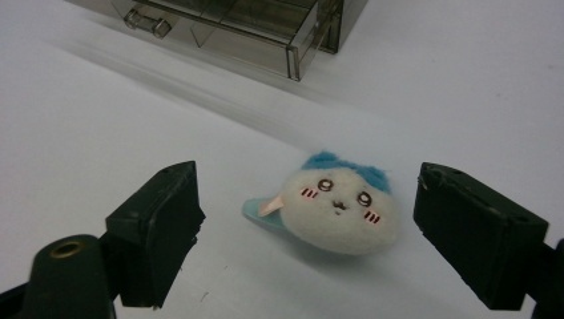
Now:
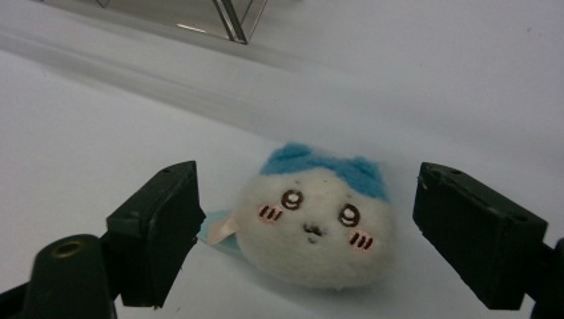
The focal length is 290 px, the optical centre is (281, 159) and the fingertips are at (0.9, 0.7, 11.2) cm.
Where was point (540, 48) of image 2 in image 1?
[507, 108]
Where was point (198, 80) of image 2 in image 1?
[254, 104]
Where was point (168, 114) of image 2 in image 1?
[228, 126]
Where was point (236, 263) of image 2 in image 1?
[273, 237]
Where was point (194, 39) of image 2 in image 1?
[254, 75]
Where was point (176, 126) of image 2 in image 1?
[233, 135]
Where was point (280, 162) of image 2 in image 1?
[316, 162]
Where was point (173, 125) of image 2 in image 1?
[231, 134]
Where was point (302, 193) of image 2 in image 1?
[333, 181]
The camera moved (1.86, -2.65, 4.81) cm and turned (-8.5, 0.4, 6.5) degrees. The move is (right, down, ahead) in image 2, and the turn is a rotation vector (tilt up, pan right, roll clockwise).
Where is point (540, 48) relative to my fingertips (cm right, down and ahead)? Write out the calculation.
Same point in image 1: (507, 108)
Lens distortion: small
With the camera's turn undone = (507, 108) rotated by (8.5, -0.4, -6.5) degrees = (504, 36)
Disparity in x = 504 - 540 = -36 px
Pixels from centre = 504 - 281 = 223 px
Depth = (focal length * move right - pixels from centre * move ahead) / disparity = (290 * 1.86 - 223 * 4.81) / (-36) = (539.4 - 1072.63) / (-36) = -533.23 / (-36) = 14.8 cm
Right of the camera = (x - centre x) * depth / focal length = (540 - 281) * 14.8 / 290 = 13.2 cm
Down from the camera = (y - centre y) * depth / focal length = (48 - 159) * 14.8 / 290 = -5.7 cm
From the fingertips = (right, down, depth) - fingertips = (13.2, -5.7, 14.8) - (0.9, 0.7, 11.2) = (12.3, -6.4, 3.6) cm
Between the fingers? no
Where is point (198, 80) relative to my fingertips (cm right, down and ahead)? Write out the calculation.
Same point in image 1: (254, 104)
Lens distortion: small
With the camera's turn undone = (254, 104) rotated by (8.5, -0.4, -6.5) degrees = (242, 62)
Disparity in x = 242 - 198 = 44 px
Pixels from centre = 242 - 281 = -39 px
Depth = (focal length * move right - pixels from centre * move ahead) / disparity = (290 * 1.86 - (-39) * 4.81) / 44 = (539.4 - (-187.59)) / 44 = 726.99 / 44 = 16.5 cm
Right of the camera = (x - centre x) * depth / focal length = (198 - 281) * 16.5 / 290 = -4.7 cm
Down from the camera = (y - centre y) * depth / focal length = (80 - 159) * 16.5 / 290 = -4.5 cm
From the fingertips = (right, down, depth) - fingertips = (-4.7, -4.5, 16.5) - (0.9, 0.7, 11.2) = (-5.6, -5.2, 5.3) cm
Between the fingers? no
